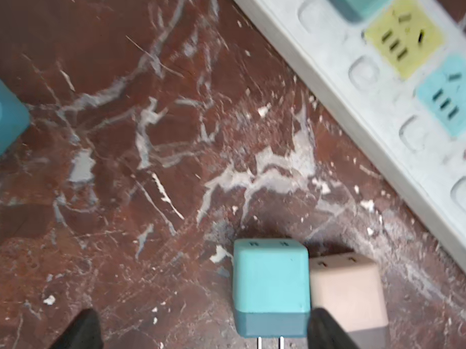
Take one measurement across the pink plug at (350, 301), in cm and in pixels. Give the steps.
Physical span: about 4.0 cm
Endpoints: (312, 306), (384, 298)
Apparent span = sqrt((384 - 312)^2 + (306 - 298)^2) = 72 px
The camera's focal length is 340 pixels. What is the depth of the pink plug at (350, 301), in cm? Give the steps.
Depth = focal length * physical span / apparent span = 340 * 4.0 / 72 = 18.9 cm
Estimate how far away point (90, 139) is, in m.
0.21
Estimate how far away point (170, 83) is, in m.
0.22
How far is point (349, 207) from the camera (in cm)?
21.8
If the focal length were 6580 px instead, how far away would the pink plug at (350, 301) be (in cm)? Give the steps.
Depth = focal length * physical span / apparent span = 6580 * 4.0 / 72 = 365.6 cm
